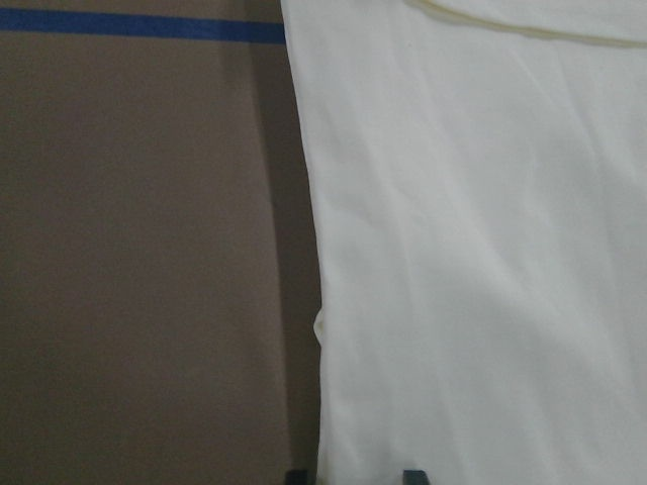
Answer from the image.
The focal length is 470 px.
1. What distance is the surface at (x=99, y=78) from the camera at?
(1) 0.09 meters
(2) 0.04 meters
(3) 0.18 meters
3
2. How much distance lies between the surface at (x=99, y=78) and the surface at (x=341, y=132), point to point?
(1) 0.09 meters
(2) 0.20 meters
1
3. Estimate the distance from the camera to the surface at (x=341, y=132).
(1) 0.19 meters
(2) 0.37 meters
1
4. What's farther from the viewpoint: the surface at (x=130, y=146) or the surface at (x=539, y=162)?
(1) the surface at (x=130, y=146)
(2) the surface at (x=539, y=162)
2
